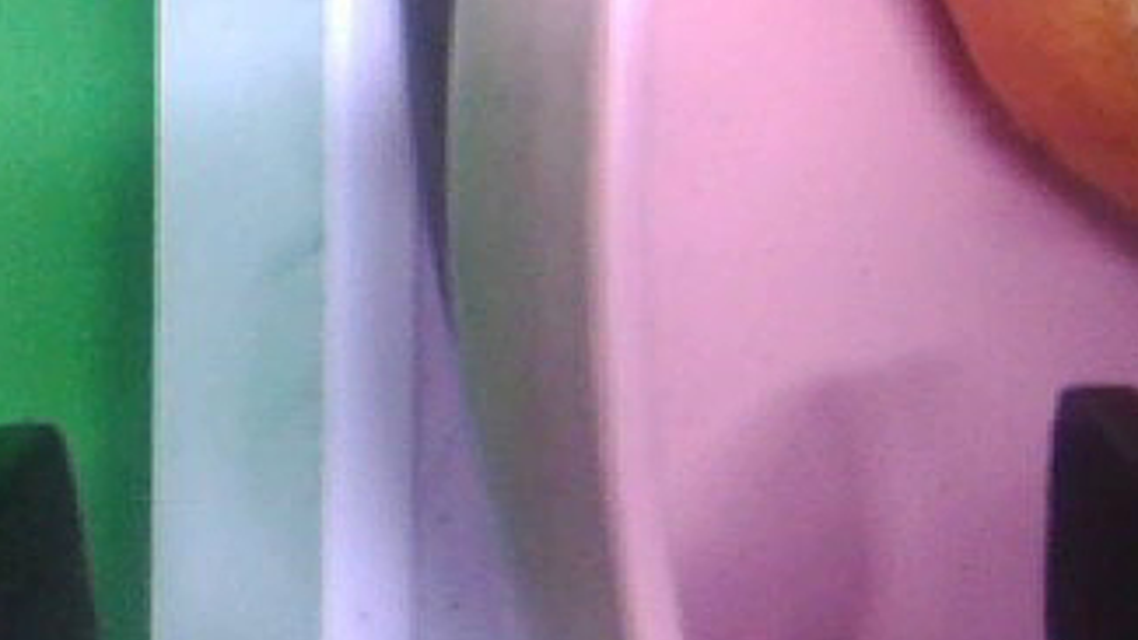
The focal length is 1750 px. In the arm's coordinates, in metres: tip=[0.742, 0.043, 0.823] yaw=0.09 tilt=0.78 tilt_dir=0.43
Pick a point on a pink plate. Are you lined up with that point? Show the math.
Pink plate: at (779, 309)
Going straight down, the gripper lands at: (415, 475)
Gap right in the image ≈ 0.036 m
Gap up in the image ≈ 0.008 m
Image right, in the arm's axes = (cos(yaw), sin(yaw)) = (cos(0.09), sin(0.09)) = (0.996, 0.090)
Image up, in the arm's axes = (-sin(yaw), cos(yaw)) = (-0.090, 0.996)
Move = gap right · image right + gap up · image up = 0.036 · (0.996, 0.090) + 0.008 · (-0.090, 0.996) = (0.035, 0.011) m
Goal = tip + move = (0.742, 0.043) + (0.035, 0.011) = (0.777, 0.054) m
Length of the move = √(0.035² + 0.011²) = 0.037 m
Lined up (within 0.02 m)? 0.037 ≥ 0.02, so no
